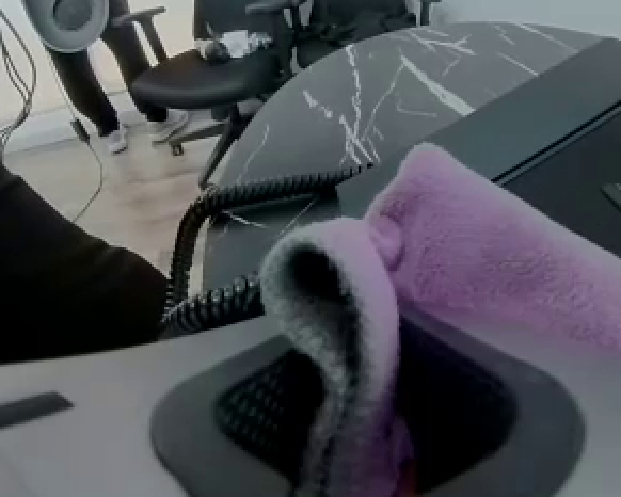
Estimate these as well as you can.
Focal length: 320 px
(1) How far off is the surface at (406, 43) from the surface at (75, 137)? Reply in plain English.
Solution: Somewhere around 80.9 inches.
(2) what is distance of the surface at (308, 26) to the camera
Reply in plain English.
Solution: 44.6 inches from the camera.
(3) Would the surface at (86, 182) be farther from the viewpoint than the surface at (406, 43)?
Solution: yes
